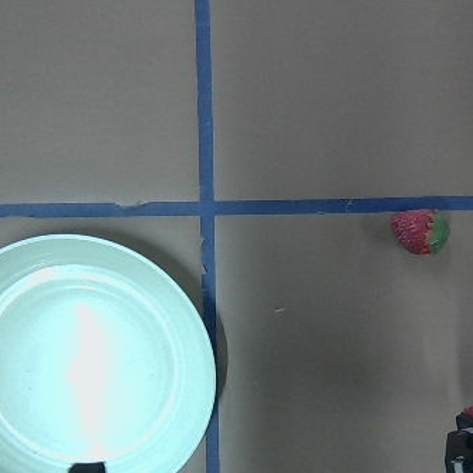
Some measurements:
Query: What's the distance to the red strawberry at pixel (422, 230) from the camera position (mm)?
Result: 436
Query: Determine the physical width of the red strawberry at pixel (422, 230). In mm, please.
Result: 35
